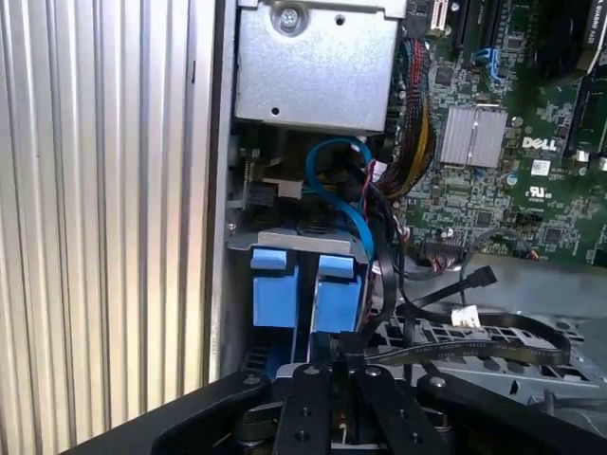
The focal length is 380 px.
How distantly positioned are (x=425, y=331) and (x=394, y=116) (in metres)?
0.17

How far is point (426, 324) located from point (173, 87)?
290 mm

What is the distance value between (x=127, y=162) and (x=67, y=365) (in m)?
0.23

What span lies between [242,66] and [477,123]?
201 millimetres

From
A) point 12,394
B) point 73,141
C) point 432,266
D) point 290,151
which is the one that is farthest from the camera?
point 12,394

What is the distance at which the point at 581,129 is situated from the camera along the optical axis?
27.2 cm

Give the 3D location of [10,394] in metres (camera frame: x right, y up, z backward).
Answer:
(-0.311, -0.173, -0.393)

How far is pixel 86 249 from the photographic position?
352 millimetres

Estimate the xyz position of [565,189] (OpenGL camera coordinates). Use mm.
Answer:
(207, 34, -294)

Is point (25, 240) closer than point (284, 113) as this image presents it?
No

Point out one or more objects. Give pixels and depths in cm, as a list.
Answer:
- grey drive cage (293, 243): 17.8 cm
- motherboard (493, 142): 27.9 cm

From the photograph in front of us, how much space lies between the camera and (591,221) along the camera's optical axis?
30.0 cm

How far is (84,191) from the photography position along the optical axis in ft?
1.11

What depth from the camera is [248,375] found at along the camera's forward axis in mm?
112

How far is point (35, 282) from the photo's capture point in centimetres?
36.3

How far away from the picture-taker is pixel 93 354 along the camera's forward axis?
0.38 meters

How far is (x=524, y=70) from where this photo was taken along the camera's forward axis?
0.28 m

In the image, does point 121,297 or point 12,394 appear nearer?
point 121,297
